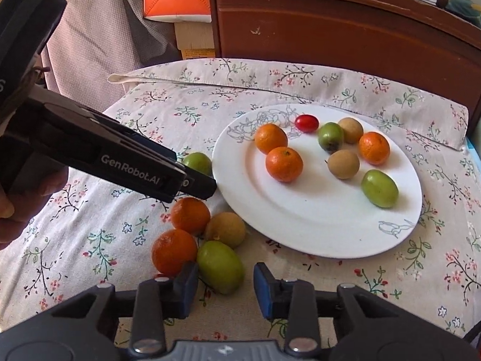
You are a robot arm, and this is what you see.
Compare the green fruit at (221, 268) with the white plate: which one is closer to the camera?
the green fruit
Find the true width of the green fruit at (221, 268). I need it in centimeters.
approximately 3.6 cm
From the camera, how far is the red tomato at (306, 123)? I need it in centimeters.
approximately 26.2 cm
